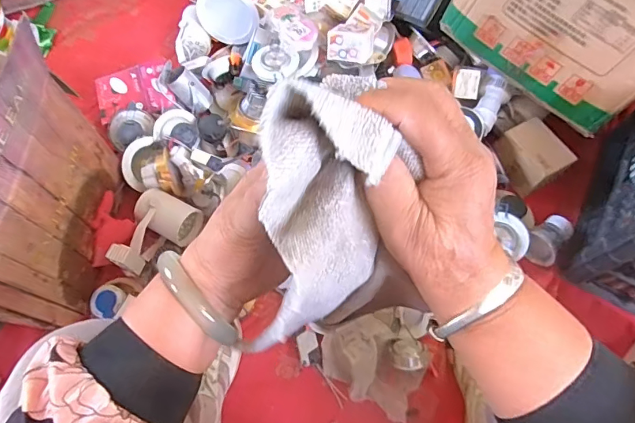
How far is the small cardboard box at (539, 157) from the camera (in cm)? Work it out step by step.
Edge pixels: (510, 187), (568, 146)
Physical span ≈ 12.7 cm
Span in the image = √((568 - 510)² + (187 - 146)²) = 71 px
Focal length ≈ 460 px
Distance = focal length × physical span / span in the image = 460 × 12.7 / 71 = 82.3 cm
